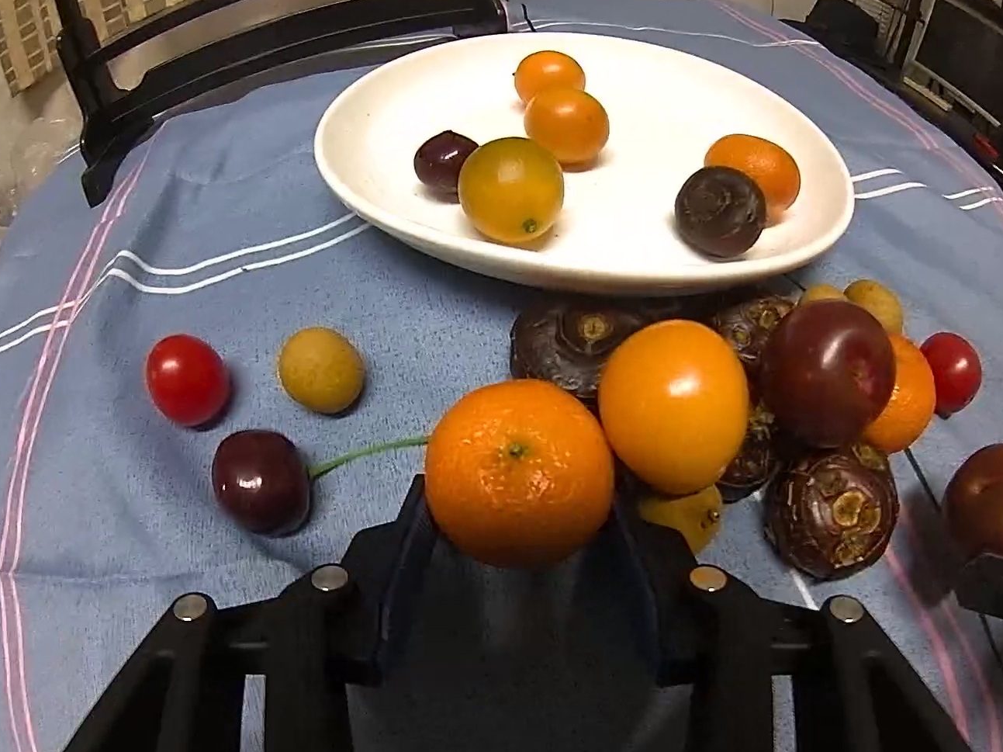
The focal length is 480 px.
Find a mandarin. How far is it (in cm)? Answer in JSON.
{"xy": [519, 471], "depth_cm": 9.4}
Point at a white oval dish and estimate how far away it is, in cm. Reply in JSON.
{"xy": [383, 188], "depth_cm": 19.0}
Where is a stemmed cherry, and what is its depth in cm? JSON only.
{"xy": [261, 480], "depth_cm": 10.6}
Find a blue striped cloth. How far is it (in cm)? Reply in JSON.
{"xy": [135, 296], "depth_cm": 16.1}
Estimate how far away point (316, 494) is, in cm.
12.6
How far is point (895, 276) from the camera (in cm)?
18.0
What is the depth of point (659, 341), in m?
0.097
